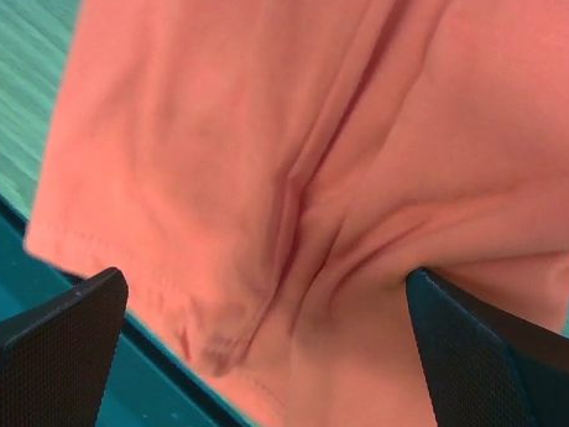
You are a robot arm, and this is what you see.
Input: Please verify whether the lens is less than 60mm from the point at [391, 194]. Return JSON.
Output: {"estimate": false}
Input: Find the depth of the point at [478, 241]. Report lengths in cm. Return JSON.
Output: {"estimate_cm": 13.3}
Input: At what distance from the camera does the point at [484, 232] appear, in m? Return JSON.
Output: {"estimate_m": 0.132}
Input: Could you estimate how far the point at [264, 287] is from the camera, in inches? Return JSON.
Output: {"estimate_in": 6.7}
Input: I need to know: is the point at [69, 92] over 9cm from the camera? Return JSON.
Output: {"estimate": true}
